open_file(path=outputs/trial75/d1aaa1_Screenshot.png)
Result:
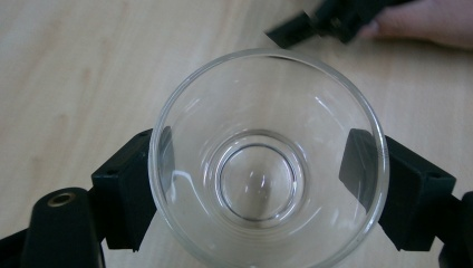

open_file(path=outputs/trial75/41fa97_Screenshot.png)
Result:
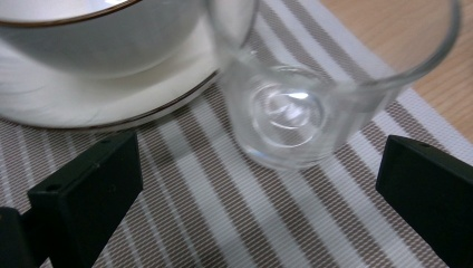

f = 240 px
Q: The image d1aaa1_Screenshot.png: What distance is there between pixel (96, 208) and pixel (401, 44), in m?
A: The estimated distance from pixel (401, 44) to pixel (96, 208) is 0.263 meters.
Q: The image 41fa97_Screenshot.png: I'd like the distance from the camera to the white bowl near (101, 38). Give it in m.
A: Along the camera's viewing axis, the white bowl near (101, 38) is 0.094 meters out.
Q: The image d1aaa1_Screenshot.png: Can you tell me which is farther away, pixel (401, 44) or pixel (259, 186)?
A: Of pixel (401, 44) and pixel (259, 186), the one farther from the camera is pixel (401, 44).
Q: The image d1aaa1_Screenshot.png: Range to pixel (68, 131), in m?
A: Measured from the camera, pixel (68, 131) is 0.214 meters away.
